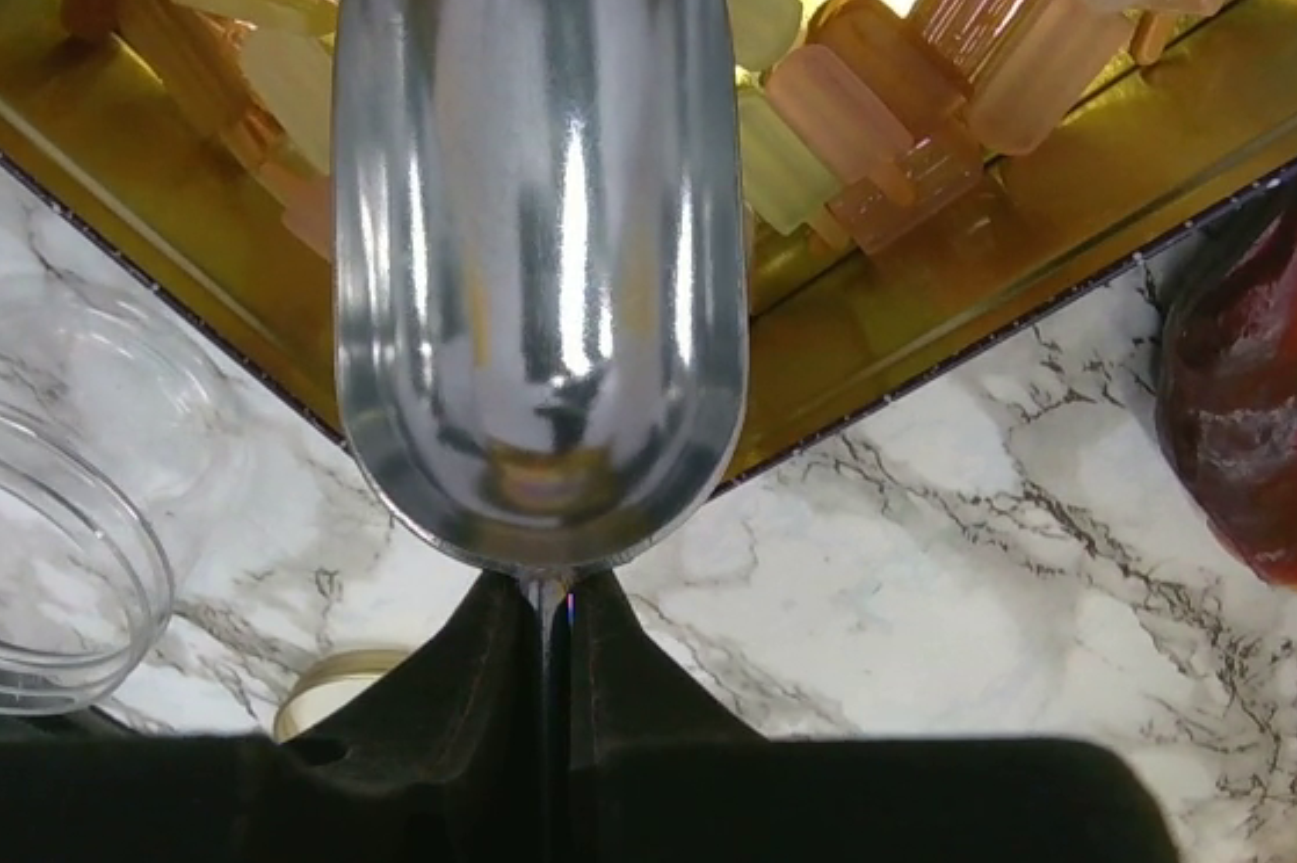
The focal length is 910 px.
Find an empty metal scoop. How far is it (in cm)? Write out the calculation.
Location: (539, 193)
Edges: (335, 233), (743, 233)
Size in pixels = 743 - 335 = 408 px
Real size ≈ 5.8 cm
Distance from the camera = focal length * real size / size in pixels = 910 * 5.8 / 408 = 12.9 cm
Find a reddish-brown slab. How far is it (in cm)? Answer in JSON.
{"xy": [1258, 402], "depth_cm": 17.3}
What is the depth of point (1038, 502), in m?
0.23
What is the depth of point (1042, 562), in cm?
23.8
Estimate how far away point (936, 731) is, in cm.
28.6
